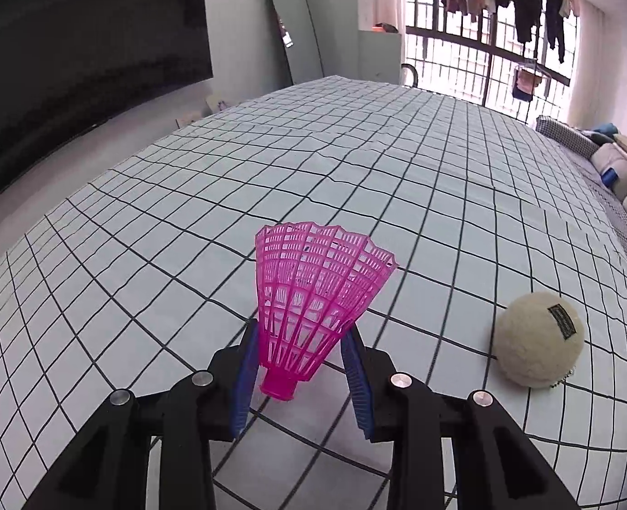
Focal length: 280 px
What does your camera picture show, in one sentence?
It shows a gripper with a pink shuttlecock between its fingers above a white checked cloth, with a pale round ball nearby in a bright room.
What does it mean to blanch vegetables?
Boil briefly, then cool in ice water.
Estimate how far from the lens the pink shuttlecock @ x=315, y=307 is. [inches]
4.1
Does point x=298, y=479 or point x=289, y=21 sit farther from the camera?
point x=289, y=21
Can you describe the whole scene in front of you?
I'm looking across a broad surface covered in white fabric with a dark grid pattern, with a pink shuttlecock between my two gripper fingers and a cream-coloured ball to the right. A large dark screen is on the wall at the left. At the back, clothes hang in front of a bright window with bars.
Point x=330, y=283 is how far from the pink shuttlecock @ x=315, y=307 (inches)?
0.4
